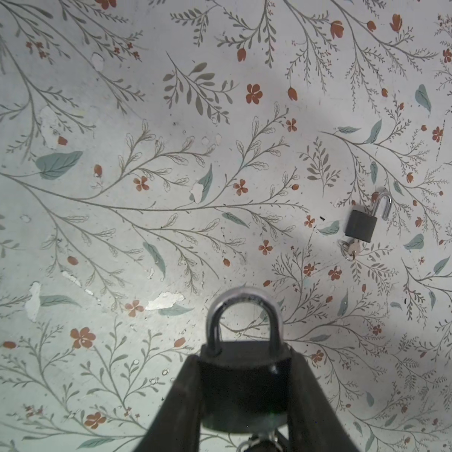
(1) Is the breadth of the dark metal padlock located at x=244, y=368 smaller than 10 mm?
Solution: no
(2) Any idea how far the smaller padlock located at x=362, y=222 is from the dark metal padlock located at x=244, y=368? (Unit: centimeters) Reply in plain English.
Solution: The distance of the smaller padlock located at x=362, y=222 from the dark metal padlock located at x=244, y=368 is about 23.4 cm.
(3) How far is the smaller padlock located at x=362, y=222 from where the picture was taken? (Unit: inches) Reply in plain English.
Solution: In camera coordinates, the smaller padlock located at x=362, y=222 has a depth of 10.8 in.
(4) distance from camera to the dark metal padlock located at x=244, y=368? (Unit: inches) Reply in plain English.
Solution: From where the picture was taken, the dark metal padlock located at x=244, y=368 is about 3.3 in away.
